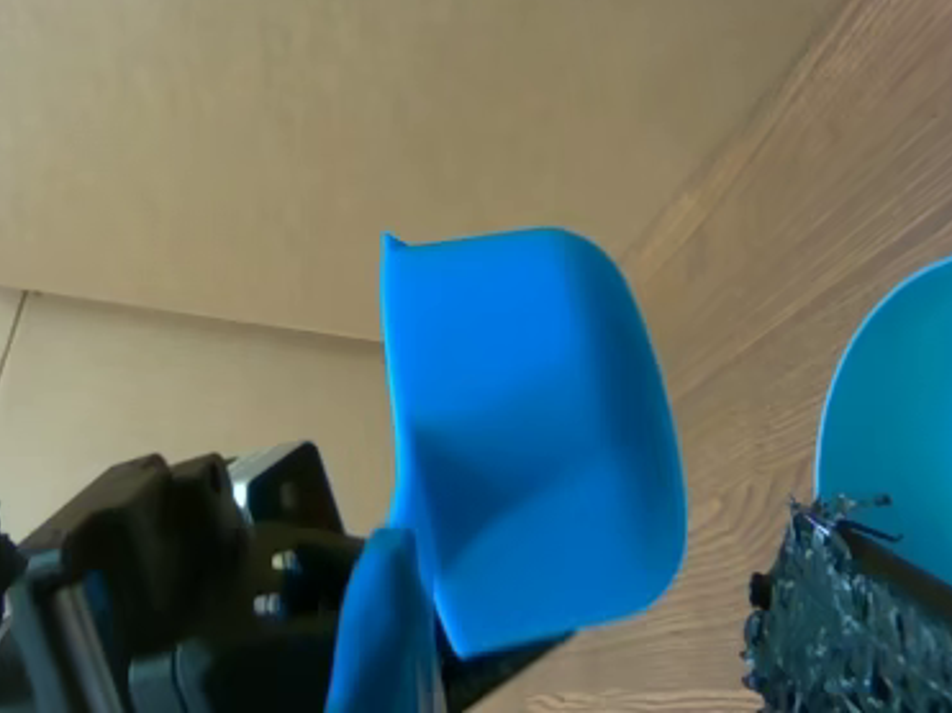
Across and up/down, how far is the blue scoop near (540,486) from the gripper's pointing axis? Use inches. It's 1.0 inches to the right and 0.9 inches down.
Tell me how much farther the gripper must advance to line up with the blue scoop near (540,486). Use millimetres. It's 38 millimetres.
